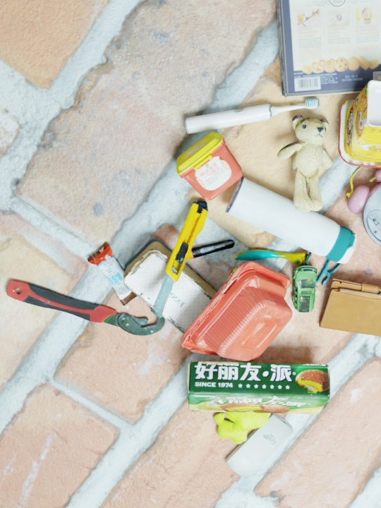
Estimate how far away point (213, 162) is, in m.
1.005
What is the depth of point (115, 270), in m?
1.091
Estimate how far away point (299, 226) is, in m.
1.044
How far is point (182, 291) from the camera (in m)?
1.059
